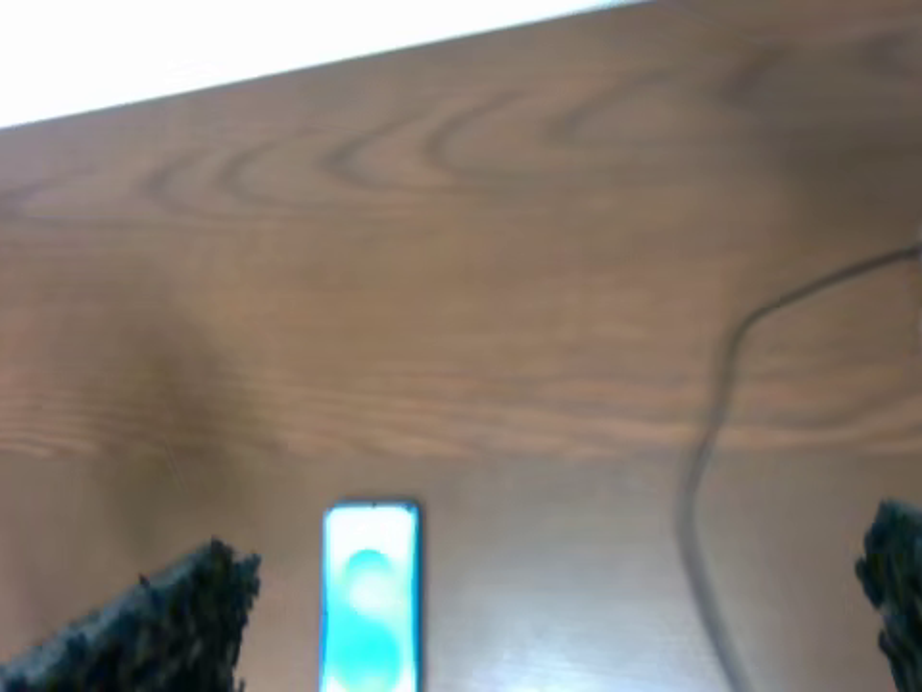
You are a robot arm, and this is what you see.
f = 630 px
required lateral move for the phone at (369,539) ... left
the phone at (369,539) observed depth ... 0.453 metres
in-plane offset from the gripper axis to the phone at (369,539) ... 0.117 metres left, then 0.247 metres down
